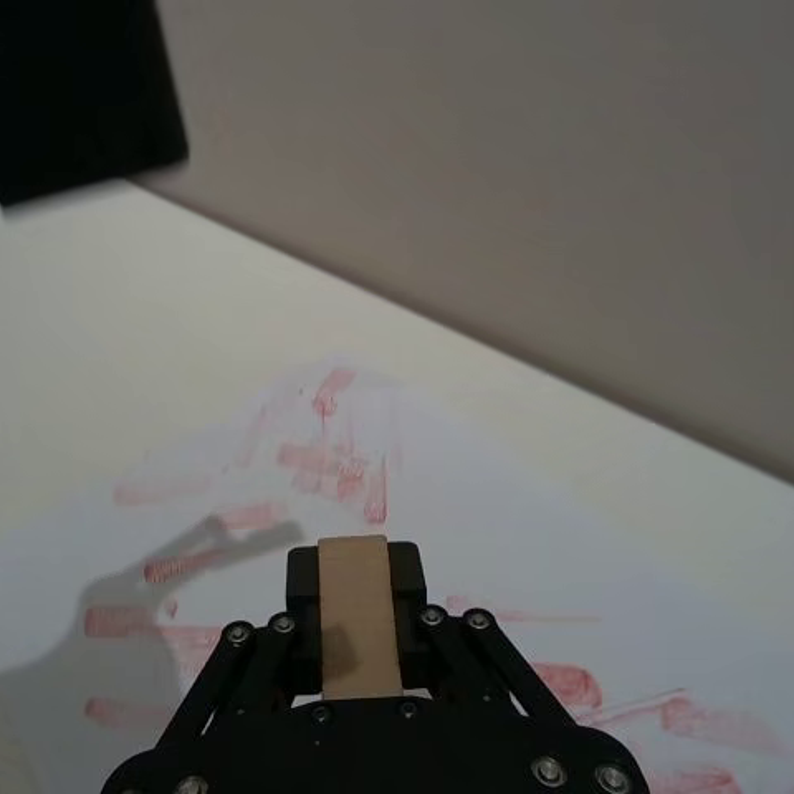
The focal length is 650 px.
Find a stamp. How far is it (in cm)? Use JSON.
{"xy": [358, 616], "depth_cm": 14.7}
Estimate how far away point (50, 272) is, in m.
0.430
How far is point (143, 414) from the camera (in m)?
0.329
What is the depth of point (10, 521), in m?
0.288
